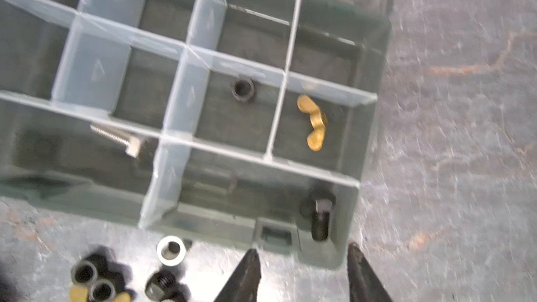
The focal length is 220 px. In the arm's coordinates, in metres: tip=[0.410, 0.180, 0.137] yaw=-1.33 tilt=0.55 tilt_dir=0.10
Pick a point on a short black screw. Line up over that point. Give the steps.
Short black screw: pixel (321, 218)
Going straight down, the gripper lands at: (290, 204)
Gap right in the picture: about 0.026 m
Gap up in the picture: about -0.007 m
Picture right, in the arm's axes = (cos(yaw), sin(yaw)) = (cos(-1.33), sin(-1.33)) = (0.238, -0.971)
Picture up, in the arm's axes = (-sin(yaw), cos(yaw)) = (0.971, 0.238)
Move = gap right * picture right + gap up * picture up = 0.026 * (0.238, -0.971) + (-0.007) * (0.971, 0.238) = (-0.001, -0.027) m
Goal = tip + move = (0.410, 0.180) + (-0.001, -0.027) = (0.409, 0.153) m
Distance to move = sqrt((-0.001)^2 + (-0.027)^2) = 0.027 m
Lined up to begin with (within 0.02 m)? 0.027 >= 0.02, so no
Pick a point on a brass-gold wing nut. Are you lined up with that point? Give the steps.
Brass-gold wing nut: pixel (318, 120)
Going straight down, the gripper lands at: (290, 204)
Gap right in the picture: about 0.023 m
Gap up in the picture: about 0.074 m
Picture right, in the arm's axes = (cos(yaw), sin(yaw)) = (cos(-1.33), sin(-1.33)) = (0.238, -0.971)
Picture up, in the arm's axes = (-sin(yaw), cos(yaw)) = (0.971, 0.238)
Move = gap right * picture right + gap up * picture up = 0.023 * (0.238, -0.971) + 0.074 * (0.971, 0.238) = (0.077, -0.005) m
Goal = tip + move = (0.410, 0.180) + (0.077, -0.005) = (0.487, 0.175) m
Distance to move = sqrt(0.077^2 + (-0.005)^2) = 0.077 m
Lined up (within 0.02 m)? 0.077 >= 0.02, so no
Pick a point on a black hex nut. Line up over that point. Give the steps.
Black hex nut: pixel (242, 89)
Going straight down, the gripper lands at: (290, 204)
Gap right in the picture: about -0.047 m
Gap up in the picture: about 0.101 m
Picture right, in the arm's axes = (cos(yaw), sin(yaw)) = (cos(-1.33), sin(-1.33)) = (0.238, -0.971)
Picture up, in the arm's axes = (-sin(yaw), cos(yaw)) = (0.971, 0.238)
Move = gap right * picture right + gap up * picture up = -0.047 * (0.238, -0.971) + 0.101 * (0.971, 0.238) = (0.087, 0.070) m
Goal = tip + move = (0.410, 0.180) + (0.087, 0.070) = (0.497, 0.250) m
Distance to move = sqrt(0.087^2 + 0.070^2) = 0.112 m
Lined up to begin with (within 0.02 m)? 0.112 >= 0.02, so no
